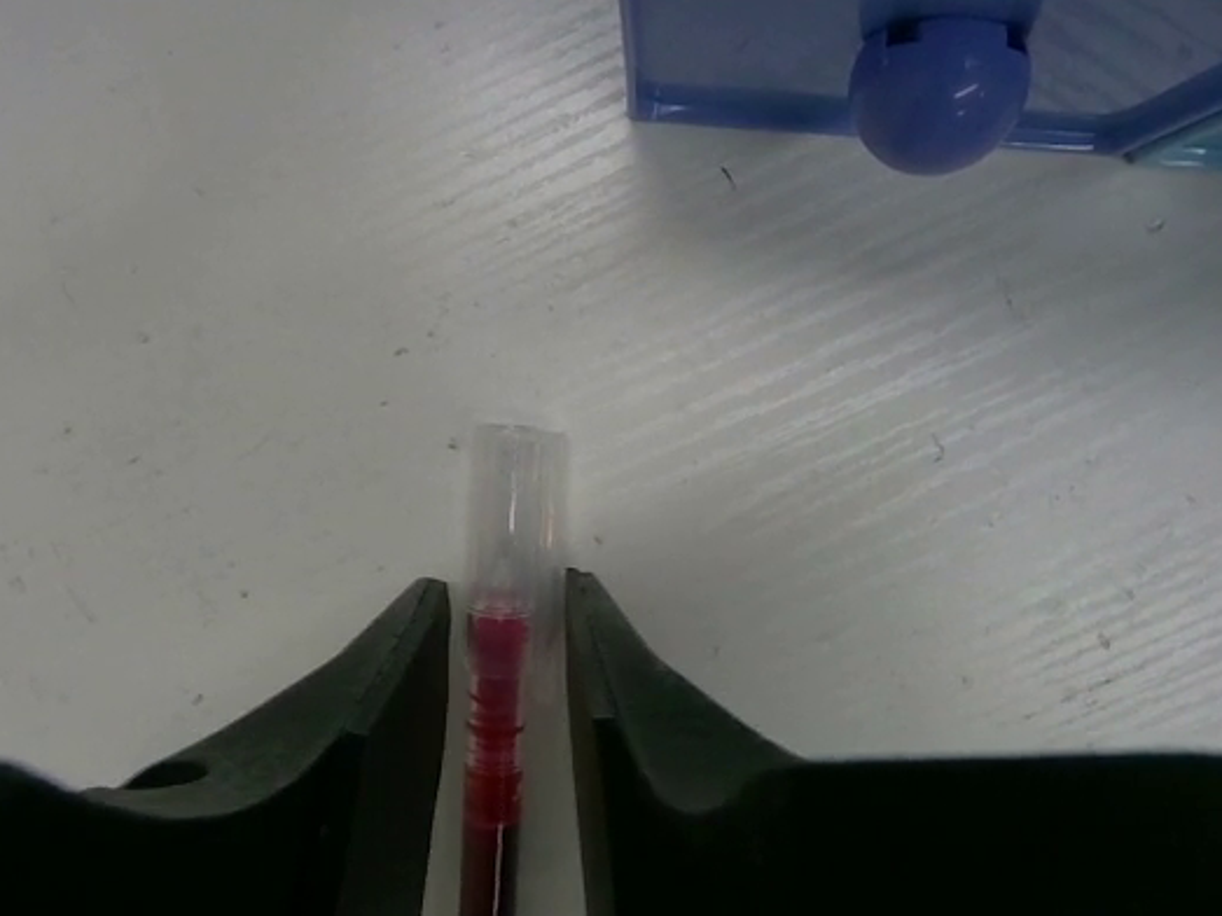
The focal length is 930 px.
Q: If the left and right halves of the photo were swapped, would the round blue knob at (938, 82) end up in the left half?
A) yes
B) no
A: A)
Q: The round blue knob sits toward which compass direction, east or west, if this photo was taken with the camera level and looking north?
A) west
B) east
A: B)
